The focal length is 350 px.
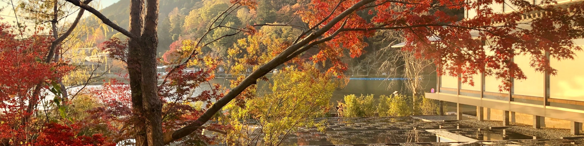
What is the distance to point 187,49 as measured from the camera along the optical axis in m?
6.56

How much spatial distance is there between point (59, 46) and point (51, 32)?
30 centimetres

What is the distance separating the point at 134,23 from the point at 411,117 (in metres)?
9.96

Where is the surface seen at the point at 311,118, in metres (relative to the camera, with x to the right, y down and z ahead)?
(0.39, 0.89, 6.89)

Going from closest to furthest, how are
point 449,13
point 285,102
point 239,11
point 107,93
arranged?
point 285,102 < point 107,93 < point 449,13 < point 239,11

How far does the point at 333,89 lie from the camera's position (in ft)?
33.0

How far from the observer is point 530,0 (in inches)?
315

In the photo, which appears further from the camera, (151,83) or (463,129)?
(463,129)

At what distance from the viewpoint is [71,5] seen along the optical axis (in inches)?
244

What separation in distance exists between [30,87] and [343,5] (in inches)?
177

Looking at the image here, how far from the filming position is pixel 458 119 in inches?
416

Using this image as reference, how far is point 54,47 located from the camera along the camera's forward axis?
527cm

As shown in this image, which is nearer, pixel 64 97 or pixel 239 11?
pixel 64 97

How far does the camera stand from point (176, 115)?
172 inches

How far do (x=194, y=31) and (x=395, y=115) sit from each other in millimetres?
23066

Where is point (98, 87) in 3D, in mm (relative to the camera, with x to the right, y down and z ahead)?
(-5998, 457, 10836)

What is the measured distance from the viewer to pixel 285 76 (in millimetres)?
9070

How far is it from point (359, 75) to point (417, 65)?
56.4 ft

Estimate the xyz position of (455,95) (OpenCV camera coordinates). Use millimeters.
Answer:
(4860, 658, 10383)

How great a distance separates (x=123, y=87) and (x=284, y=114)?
150 inches

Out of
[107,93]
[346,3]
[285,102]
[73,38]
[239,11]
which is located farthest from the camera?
[239,11]

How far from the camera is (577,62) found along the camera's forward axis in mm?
7125

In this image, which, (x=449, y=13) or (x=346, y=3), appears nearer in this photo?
(x=346, y=3)
